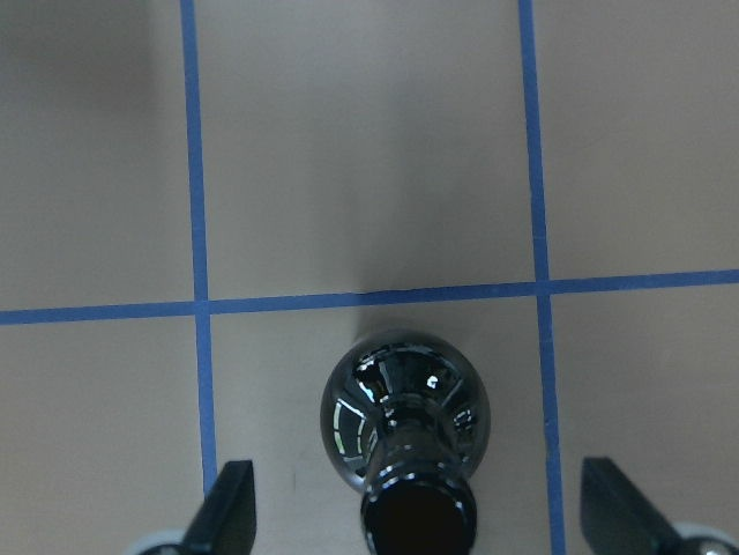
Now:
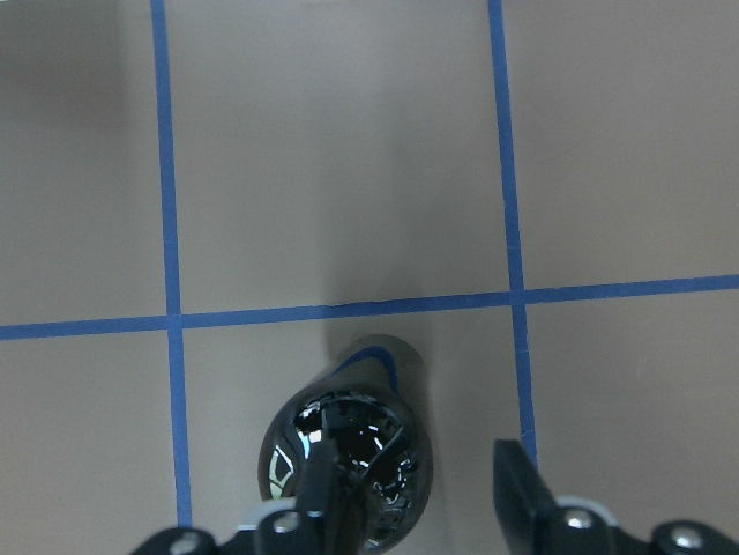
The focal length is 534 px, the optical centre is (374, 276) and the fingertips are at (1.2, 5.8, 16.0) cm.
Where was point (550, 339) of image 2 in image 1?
[575, 330]
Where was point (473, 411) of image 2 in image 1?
[498, 399]
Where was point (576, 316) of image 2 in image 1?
[602, 307]
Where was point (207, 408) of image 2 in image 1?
[234, 393]
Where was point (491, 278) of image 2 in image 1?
[517, 268]
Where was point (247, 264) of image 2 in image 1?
[275, 251]
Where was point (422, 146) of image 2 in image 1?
[449, 135]
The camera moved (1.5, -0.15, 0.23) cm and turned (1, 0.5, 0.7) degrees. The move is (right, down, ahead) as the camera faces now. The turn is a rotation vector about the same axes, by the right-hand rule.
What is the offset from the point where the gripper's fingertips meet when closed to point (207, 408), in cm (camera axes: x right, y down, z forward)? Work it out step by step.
Match in image 1: (234, 393)
Lens distortion: small
Without the rotation = (234, 393) rotated by (-1, -0.5, -0.7) degrees = (230, 405)
Disparity in x = 230 - 207 = 23 px
Pixels from centre = 230 - 374 = -144 px
Depth = (focal length * move right - pixels from centre * move ahead) / disparity = (534 * 1.5 - (-144) * 0.23) / 23 = (801 - (-33.12)) / 23 = 834.12 / 23 = 36.3 cm
Right of the camera = (x - centre x) * depth / focal length = (207 - 374) * 36.3 / 534 = -11.4 cm
Down from the camera = (y - centre y) * depth / focal length = (408 - 276) * 36.3 / 534 = 9.0 cm
Offset = (right, down, depth) - fingertips = (-11.4, 9.0, 36.3) - (1.2, 5.8, 16.0) = (-12.6, 3.2, 20.3) cm
Between the fingers? no
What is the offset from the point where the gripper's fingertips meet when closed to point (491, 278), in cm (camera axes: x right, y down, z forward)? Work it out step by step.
Match in image 1: (517, 268)
Lens distortion: small
Without the rotation = (517, 268) rotated by (-1, -0.5, -0.7) degrees = (512, 276)
Disparity in x = 512 - 491 = 21 px
Pixels from centre = 512 - 374 = 138 px
Depth = (focal length * move right - pixels from centre * move ahead) / disparity = (534 * 1.5 - 138 * 0.23) / 21 = (801 - 31.74) / 21 = 769.26 / 21 = 36.6 cm
Right of the camera = (x - centre x) * depth / focal length = (491 - 374) * 36.6 / 534 = 8.0 cm
Down from the camera = (y - centre y) * depth / focal length = (278 - 276) * 36.6 / 534 = 0.1 cm
Offset = (right, down, depth) - fingertips = (8.0, 0.1, 36.6) - (1.2, 5.8, 16.0) = (6.8, -5.7, 20.6) cm
Between the fingers? no
